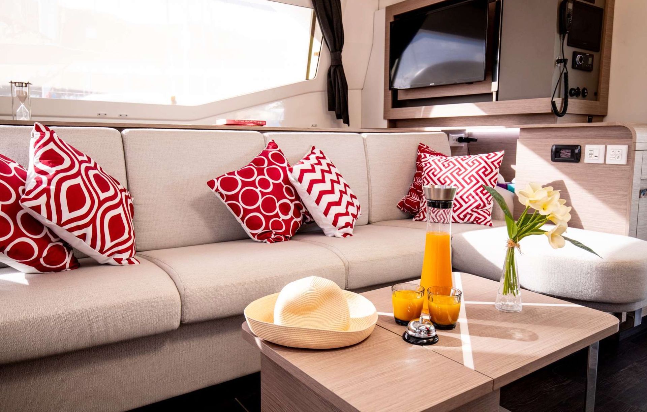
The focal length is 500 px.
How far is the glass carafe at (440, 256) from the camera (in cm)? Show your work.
Edge pixels: (430, 184), (427, 312)
Real size ≈ 31.9 cm
Size in pixels = sqrt((430 - 427)^2 + (312 - 184)^2) = 128 px
Distance = focal length * real size / size in pixels = 500 * 31.9 / 128 = 124.6 cm
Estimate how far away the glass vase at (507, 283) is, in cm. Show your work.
Edge pixels: (508, 247), (508, 312)
Real size ≈ 17.5 cm
Size in pixels = 312 - 247 = 65 px
Distance = focal length * real size / size in pixels = 500 * 17.5 / 65 = 134.6 cm
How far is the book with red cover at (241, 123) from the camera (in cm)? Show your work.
Edge pixels: (215, 122), (266, 123)
Real size ≈ 31.2 cm
Size in pixels = sqrt((266 - 215)^2 + (123 - 122)^2) = 51 px
Distance = focal length * real size / size in pixels = 500 * 31.2 / 51 = 305.9 cm
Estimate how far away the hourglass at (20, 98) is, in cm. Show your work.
Edge pixels: (20, 81), (21, 120)
Real size ≈ 19.6 cm
Size in pixels = sqrt((21 - 20)^2 + (120 - 81)^2) = 39 px
Distance = focal length * real size / size in pixels = 500 * 19.6 / 39 = 251.3 cm
